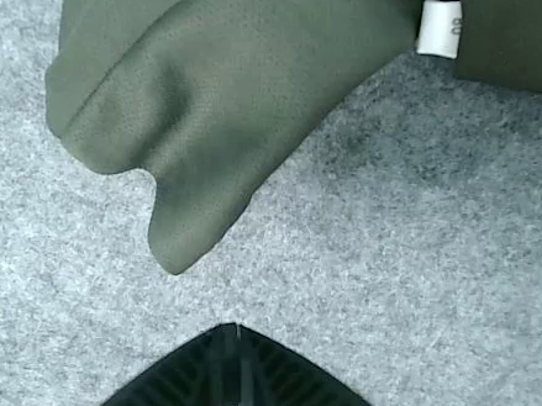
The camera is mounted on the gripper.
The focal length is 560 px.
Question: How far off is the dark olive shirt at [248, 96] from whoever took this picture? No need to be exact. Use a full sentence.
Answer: The dark olive shirt at [248, 96] appears at a camera distance of 5 inches.

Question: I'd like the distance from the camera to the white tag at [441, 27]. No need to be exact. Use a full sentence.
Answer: The white tag at [441, 27] appears at a camera distance of 5 inches.

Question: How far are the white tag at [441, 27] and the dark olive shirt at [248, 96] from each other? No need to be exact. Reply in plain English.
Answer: Straight-line distance, the white tag at [441, 27] to the dark olive shirt at [248, 96]: 2 inches.

